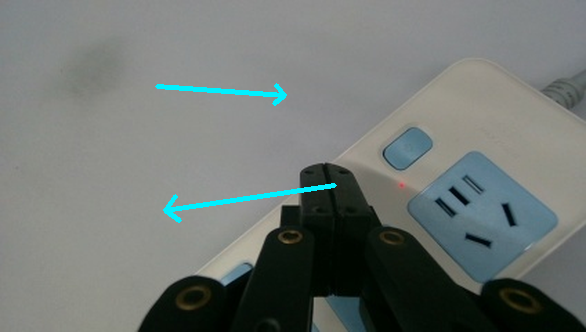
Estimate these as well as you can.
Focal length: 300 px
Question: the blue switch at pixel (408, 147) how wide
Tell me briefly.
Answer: 11 millimeters

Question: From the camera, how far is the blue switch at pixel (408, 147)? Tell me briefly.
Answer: 115 millimeters from the camera.

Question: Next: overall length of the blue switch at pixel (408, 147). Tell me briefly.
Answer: It comes to about 18 millimeters.

